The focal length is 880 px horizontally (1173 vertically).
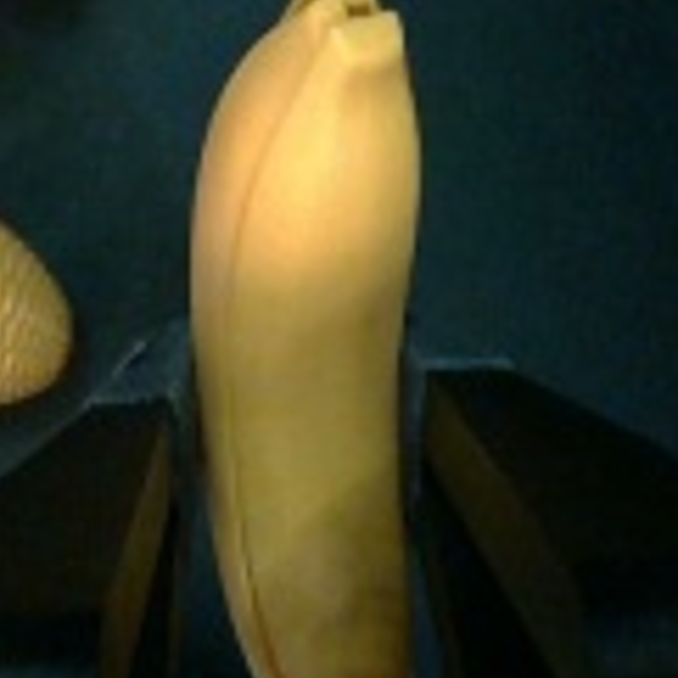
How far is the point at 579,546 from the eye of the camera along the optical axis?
0.081m

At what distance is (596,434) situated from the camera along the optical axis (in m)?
0.100

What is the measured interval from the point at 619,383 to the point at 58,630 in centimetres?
24.1

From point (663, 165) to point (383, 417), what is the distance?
199 millimetres

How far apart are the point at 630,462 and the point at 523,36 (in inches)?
7.67

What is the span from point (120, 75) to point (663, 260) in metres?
0.174

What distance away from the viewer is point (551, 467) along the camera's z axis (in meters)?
0.094

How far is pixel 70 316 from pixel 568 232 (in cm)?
15.1

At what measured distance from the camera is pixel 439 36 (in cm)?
26.3

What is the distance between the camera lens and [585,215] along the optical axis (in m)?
0.279

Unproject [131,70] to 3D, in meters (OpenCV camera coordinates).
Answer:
(-0.058, -0.056, 0.238)

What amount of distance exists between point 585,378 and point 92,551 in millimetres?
225

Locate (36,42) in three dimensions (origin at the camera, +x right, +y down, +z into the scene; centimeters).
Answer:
(-8.3, -6.1, 23.0)

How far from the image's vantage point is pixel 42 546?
0.081 metres

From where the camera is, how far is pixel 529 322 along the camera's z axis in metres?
0.276

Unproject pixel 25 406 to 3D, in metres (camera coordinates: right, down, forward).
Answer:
(-0.086, 0.014, 0.236)

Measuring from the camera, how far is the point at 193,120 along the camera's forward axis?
0.244m

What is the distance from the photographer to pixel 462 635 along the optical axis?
0.116 m
